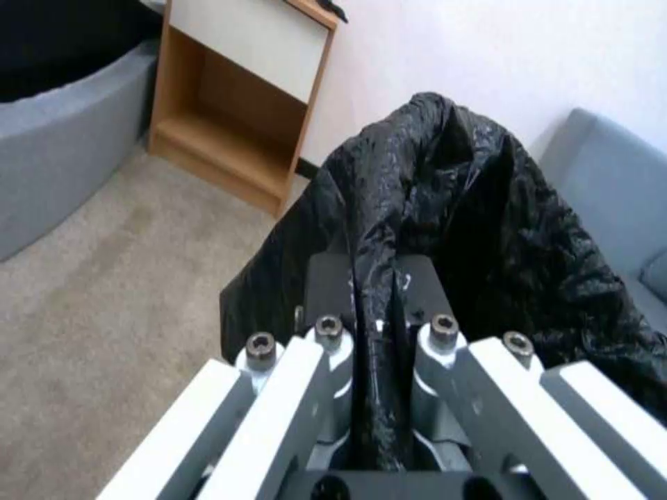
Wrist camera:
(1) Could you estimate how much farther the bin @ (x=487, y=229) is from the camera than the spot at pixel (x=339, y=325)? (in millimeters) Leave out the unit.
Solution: 110
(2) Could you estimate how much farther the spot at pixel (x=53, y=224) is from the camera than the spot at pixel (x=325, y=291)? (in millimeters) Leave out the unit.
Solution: 531
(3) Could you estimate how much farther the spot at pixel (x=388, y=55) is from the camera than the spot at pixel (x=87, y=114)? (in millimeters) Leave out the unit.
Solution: 485
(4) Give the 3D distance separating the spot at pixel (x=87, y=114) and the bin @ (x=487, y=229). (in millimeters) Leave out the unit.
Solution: 732
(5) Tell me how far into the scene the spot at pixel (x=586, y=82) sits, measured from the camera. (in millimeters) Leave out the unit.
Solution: 1119
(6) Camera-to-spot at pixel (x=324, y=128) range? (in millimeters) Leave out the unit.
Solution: 1209
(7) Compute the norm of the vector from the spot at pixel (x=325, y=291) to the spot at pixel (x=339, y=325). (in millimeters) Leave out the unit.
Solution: 14
